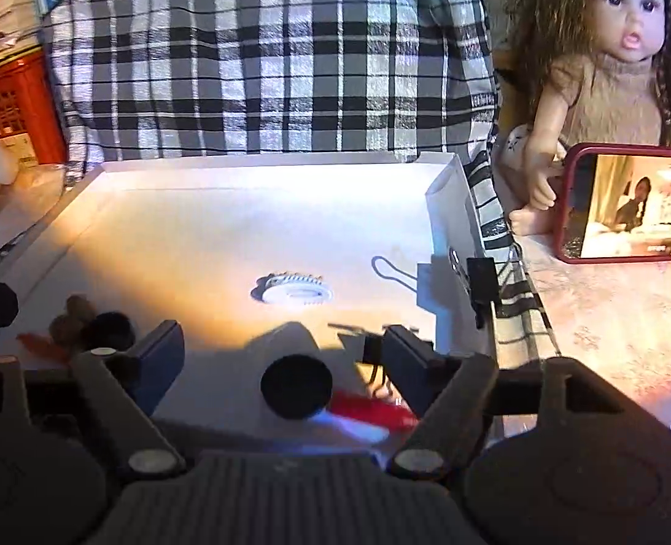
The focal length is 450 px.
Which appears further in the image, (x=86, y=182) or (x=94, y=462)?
(x=86, y=182)

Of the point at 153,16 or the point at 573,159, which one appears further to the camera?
the point at 153,16

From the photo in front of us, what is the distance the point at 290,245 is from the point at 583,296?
0.625 feet

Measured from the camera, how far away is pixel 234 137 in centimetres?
35.3

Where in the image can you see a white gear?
[291,288]

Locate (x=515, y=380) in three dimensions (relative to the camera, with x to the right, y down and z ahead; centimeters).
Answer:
(3.6, 2.2, 8.6)

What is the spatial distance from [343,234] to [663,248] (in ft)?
0.760

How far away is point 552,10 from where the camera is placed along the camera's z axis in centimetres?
25.4

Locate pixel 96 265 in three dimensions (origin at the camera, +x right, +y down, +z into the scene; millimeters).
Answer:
(-169, -2, 293)

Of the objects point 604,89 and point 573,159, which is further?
point 604,89

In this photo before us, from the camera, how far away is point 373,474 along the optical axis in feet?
0.190

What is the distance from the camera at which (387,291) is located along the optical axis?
0.264 meters

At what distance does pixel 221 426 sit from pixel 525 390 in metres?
0.154

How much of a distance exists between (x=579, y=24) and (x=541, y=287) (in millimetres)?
181

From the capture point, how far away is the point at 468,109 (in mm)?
332

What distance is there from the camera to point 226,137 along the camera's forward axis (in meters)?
0.351

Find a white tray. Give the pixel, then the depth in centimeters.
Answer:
(442, 204), 31.0 centimeters

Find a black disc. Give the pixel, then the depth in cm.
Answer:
(296, 386), 21.3 cm

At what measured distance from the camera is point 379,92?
1.119 feet

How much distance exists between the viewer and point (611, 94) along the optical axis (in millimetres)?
274
